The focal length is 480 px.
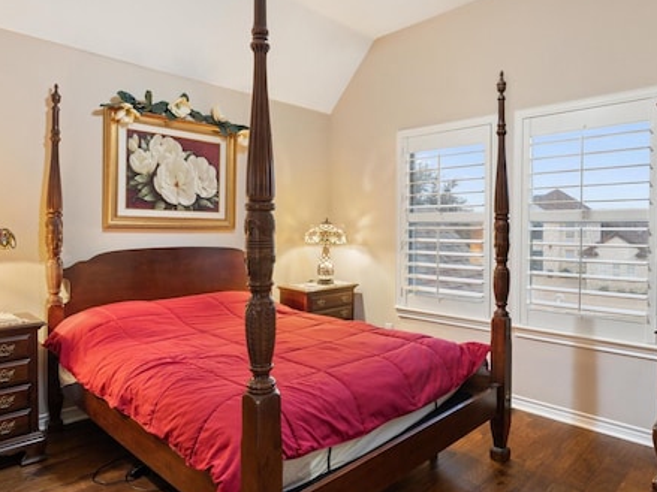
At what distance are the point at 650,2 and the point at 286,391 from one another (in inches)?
121

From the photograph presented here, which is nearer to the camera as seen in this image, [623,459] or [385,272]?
[623,459]

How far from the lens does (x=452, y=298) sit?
3831 mm

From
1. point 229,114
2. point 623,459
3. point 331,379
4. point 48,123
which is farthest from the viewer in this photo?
point 229,114

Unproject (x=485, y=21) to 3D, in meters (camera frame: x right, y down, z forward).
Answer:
(1.22, -1.73, 3.51)

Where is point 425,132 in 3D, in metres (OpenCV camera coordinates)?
(0.84, -0.97, 3.96)

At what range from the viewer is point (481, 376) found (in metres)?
2.65

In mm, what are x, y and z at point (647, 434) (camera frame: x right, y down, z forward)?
(1954, 1154, 2781)

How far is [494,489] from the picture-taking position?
2.38 meters

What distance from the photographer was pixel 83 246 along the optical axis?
345 cm

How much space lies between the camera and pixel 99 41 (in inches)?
133

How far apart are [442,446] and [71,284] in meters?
2.54

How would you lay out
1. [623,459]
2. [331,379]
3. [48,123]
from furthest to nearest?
[48,123], [623,459], [331,379]

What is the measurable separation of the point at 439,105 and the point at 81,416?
11.5 ft

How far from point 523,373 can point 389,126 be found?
2374mm

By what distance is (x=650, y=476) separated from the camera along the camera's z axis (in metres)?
2.44

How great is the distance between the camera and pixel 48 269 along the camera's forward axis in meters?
3.18

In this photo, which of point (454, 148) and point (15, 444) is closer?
point (15, 444)

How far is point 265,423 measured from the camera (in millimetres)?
1544

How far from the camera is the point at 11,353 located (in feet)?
9.00

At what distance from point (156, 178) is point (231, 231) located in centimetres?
76

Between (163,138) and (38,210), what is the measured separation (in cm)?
97

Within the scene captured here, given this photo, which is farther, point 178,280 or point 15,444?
point 178,280
